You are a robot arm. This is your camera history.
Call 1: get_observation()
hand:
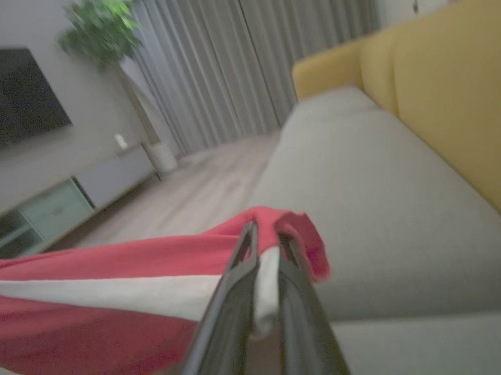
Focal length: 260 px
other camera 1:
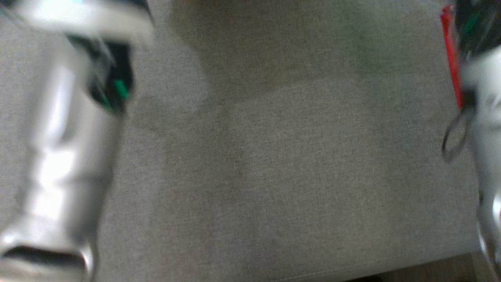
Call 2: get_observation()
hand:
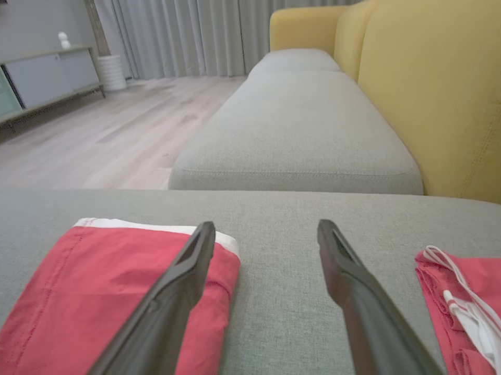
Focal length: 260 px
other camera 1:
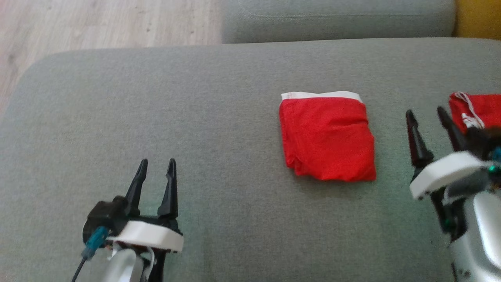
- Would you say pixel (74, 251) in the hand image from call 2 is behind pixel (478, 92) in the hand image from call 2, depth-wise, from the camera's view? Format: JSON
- {"result": false}
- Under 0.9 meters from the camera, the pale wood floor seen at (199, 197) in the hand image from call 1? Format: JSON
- {"result": false}
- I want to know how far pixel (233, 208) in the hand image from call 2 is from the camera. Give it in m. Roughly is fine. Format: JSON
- {"result_m": 0.4}
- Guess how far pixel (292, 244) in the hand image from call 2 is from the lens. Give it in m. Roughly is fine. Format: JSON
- {"result_m": 0.3}
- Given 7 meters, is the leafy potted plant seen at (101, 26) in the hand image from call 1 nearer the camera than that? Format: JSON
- {"result": true}
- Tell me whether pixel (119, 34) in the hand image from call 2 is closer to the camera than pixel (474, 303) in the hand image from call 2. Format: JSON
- {"result": false}
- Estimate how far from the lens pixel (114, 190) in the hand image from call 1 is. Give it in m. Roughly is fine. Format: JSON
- {"result_m": 2.5}
